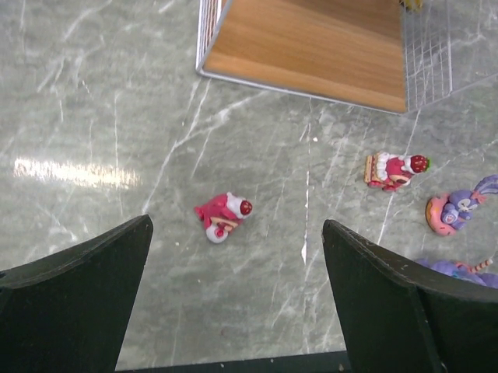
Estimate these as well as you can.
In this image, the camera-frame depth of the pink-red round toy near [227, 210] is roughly 11 inches.
